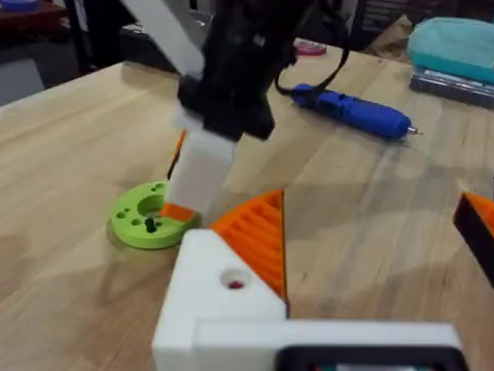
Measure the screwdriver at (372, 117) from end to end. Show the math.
True size ~ 17.8 cm
Edges: (315, 97), (416, 133)
Size in pixels = sqrt((416 - 315)**2 + (133 - 97)**2) = 107 px
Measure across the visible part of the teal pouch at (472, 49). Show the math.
True size ~ 11.6 cm
Edges: (467, 77), (479, 20)
Size in pixels = sqrt((479 - 467)**2 + (77 - 20)**2) = 58 px
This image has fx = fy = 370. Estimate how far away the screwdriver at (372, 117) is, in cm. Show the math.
Distance = focal length * true size / size in pixels = 370 * 17.8 / 107 = 61.6 cm
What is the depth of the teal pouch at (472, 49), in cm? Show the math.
Distance = focal length * true size / size in pixels = 370 * 11.6 / 58 = 74.0 cm
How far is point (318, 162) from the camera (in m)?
0.52
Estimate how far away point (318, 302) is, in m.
0.34
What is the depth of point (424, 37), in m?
0.76
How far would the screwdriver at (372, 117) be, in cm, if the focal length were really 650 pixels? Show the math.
Distance = focal length * true size / size in pixels = 650 * 17.8 / 107 = 108.1 cm
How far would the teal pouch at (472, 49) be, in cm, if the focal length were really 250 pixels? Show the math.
Distance = focal length * true size / size in pixels = 250 * 11.6 / 58 = 50.0 cm
